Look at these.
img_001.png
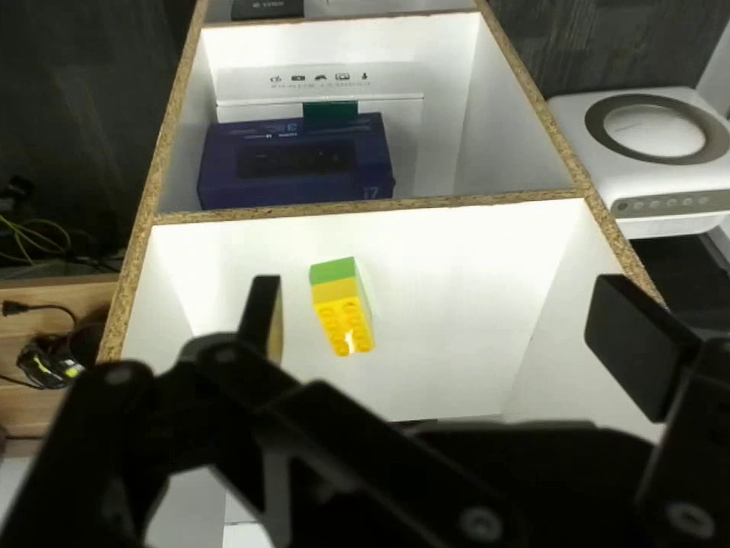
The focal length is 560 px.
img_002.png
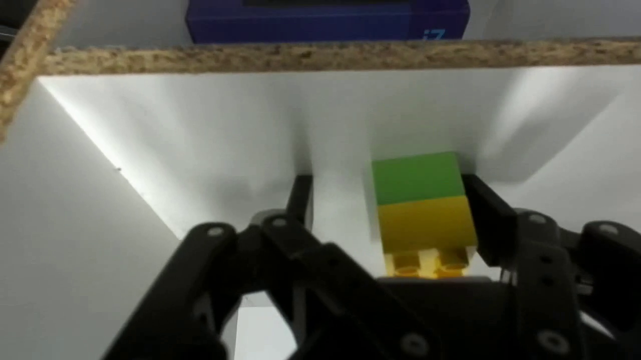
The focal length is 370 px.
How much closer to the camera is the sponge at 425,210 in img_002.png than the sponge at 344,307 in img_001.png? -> 225 millimeters
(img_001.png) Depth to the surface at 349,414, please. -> 87 millimeters
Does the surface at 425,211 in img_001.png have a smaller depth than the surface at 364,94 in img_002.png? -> No
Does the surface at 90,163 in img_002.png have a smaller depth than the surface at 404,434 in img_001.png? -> No
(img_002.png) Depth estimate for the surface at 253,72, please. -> 116 millimeters
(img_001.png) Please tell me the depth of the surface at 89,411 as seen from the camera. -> 91 millimeters
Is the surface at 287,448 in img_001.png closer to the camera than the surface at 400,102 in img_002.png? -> Yes
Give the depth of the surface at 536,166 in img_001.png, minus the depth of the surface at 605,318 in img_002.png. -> 347 millimeters
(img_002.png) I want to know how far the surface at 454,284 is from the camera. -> 94 millimeters
